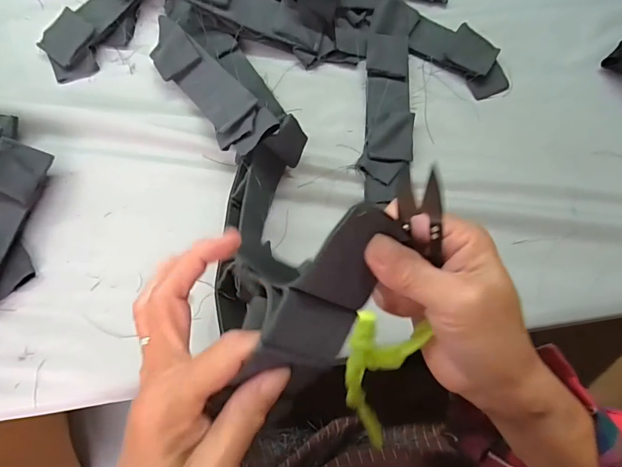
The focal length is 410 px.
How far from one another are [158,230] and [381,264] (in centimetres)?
26.3

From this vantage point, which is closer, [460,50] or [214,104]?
[214,104]

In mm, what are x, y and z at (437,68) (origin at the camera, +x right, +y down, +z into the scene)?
(141, -183, 454)

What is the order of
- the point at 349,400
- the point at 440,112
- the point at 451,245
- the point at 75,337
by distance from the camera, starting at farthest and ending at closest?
the point at 440,112, the point at 75,337, the point at 349,400, the point at 451,245

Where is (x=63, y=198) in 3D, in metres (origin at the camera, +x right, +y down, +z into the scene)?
(-0.236, -0.033, 0.404)

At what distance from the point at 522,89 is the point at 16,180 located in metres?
0.51

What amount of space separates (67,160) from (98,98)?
0.08 m

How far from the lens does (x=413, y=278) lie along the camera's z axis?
0.20 metres

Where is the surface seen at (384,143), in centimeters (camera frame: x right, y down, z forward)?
(7.4, -9.0, 41.0)

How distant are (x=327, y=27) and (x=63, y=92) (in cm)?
29.0

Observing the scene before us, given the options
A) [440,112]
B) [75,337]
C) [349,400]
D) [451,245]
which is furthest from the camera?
[440,112]

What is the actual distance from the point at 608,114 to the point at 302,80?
1.093 feet

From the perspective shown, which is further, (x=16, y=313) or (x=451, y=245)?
(x=16, y=313)

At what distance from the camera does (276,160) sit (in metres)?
0.39

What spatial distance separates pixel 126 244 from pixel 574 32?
0.55 m

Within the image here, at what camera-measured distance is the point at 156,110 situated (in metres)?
0.44

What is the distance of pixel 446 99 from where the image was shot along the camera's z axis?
0.44 metres

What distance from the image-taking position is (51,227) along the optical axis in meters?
0.39

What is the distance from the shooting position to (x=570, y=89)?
445mm

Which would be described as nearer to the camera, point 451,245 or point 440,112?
point 451,245

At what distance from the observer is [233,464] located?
0.19 metres

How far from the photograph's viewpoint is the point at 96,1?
1.526 feet

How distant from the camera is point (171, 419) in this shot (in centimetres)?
18.1
